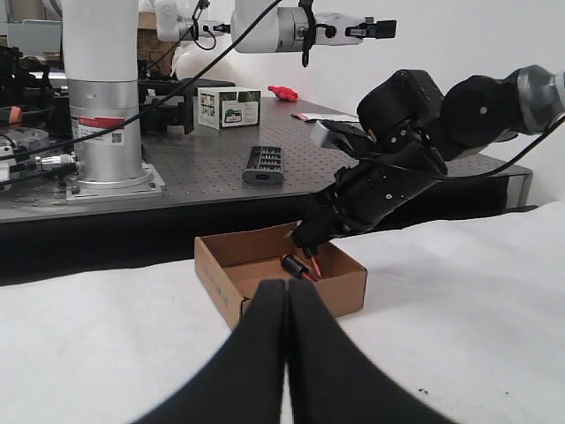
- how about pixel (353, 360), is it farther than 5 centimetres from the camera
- Yep.
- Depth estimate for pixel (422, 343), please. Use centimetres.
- The estimated depth of pixel (422, 343) from the camera is 43.0 centimetres.
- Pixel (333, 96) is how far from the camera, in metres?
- Pixel (333, 96) is at a depth of 1.499 metres.
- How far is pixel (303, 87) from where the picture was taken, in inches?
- Measured from the camera, pixel (303, 87) is 66.2 inches away.
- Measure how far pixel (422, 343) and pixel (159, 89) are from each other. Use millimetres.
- The Euclidean distance from pixel (422, 343) to pixel (159, 89) measures 735 millimetres.
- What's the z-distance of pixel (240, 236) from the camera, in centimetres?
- Relative to the camera, pixel (240, 236) sits at a depth of 53.2 centimetres.
